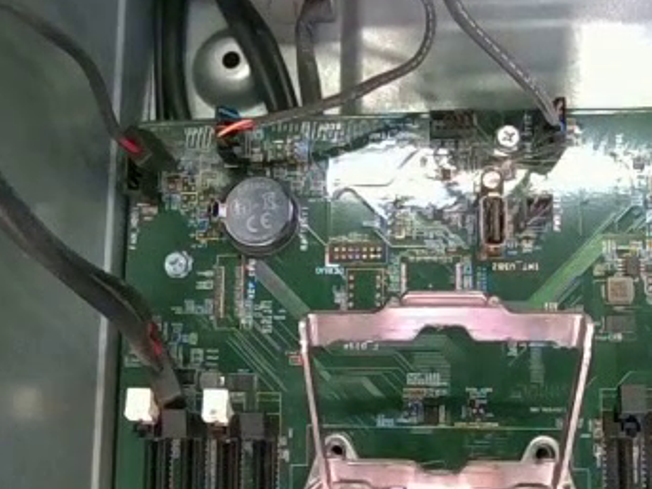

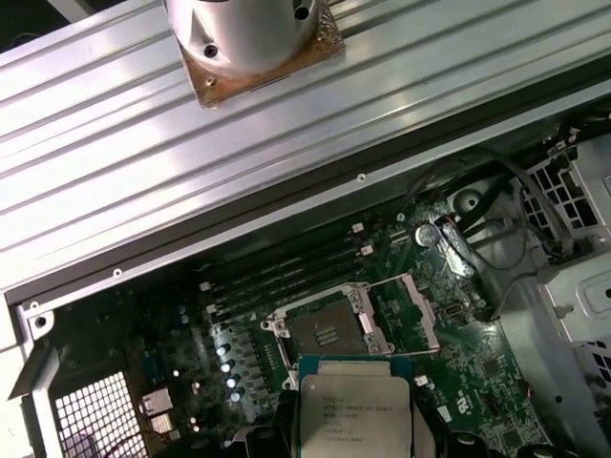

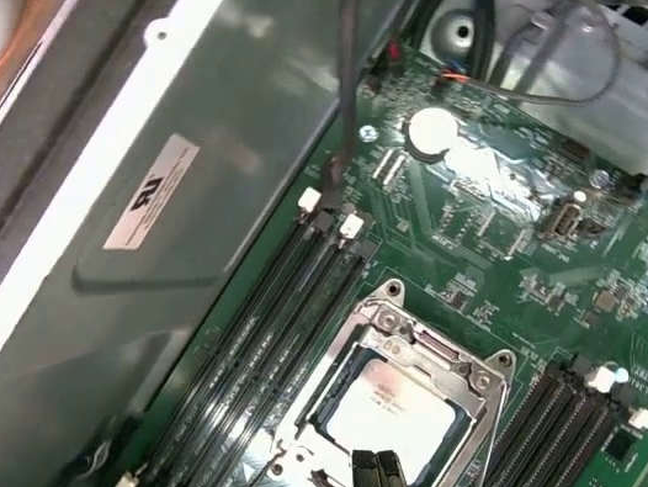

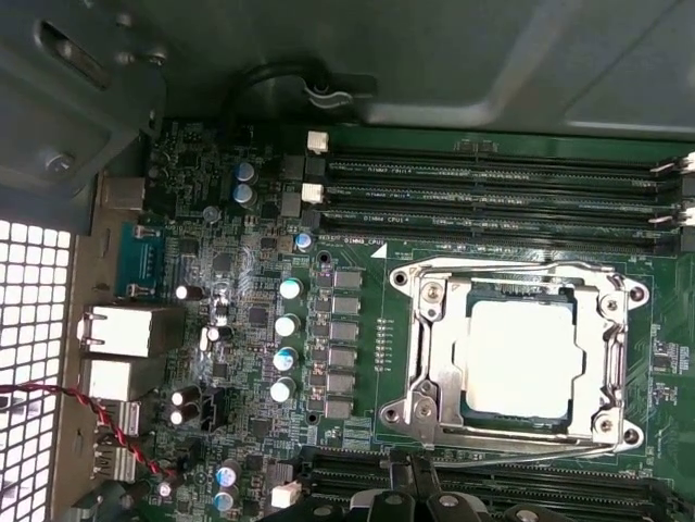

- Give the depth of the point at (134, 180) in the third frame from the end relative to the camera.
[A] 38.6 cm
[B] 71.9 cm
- A
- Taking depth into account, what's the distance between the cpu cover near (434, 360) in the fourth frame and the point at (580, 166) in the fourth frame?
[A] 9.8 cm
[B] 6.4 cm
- A
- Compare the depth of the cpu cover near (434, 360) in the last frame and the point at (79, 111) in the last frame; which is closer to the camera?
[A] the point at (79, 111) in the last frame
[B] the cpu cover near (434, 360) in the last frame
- A
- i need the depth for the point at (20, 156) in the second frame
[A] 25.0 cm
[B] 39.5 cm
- B
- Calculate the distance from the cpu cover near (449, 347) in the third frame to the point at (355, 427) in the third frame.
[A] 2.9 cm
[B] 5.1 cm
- B
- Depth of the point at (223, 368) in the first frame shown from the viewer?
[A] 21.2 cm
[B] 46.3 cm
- A
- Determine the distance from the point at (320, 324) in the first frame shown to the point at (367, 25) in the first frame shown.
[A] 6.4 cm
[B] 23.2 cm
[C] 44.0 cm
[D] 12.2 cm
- D
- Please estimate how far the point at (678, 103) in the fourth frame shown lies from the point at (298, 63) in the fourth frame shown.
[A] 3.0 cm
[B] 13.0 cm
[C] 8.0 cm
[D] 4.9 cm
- B
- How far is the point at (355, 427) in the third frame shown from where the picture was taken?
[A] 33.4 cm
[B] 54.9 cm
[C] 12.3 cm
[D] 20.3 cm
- D
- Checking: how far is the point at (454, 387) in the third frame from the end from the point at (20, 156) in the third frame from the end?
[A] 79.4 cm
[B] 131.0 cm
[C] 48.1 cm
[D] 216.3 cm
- C
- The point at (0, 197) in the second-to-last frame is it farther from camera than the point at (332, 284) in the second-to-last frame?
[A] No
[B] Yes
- A
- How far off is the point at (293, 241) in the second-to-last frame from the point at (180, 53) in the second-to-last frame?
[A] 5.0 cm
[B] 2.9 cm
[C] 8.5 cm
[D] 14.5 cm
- D
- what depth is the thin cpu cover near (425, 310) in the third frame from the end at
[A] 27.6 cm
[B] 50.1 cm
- A
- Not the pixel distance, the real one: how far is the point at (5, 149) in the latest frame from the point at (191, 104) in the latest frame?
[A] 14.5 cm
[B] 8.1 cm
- B
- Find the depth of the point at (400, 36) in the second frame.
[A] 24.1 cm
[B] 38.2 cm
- B
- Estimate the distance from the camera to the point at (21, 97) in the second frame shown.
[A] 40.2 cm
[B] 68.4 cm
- A
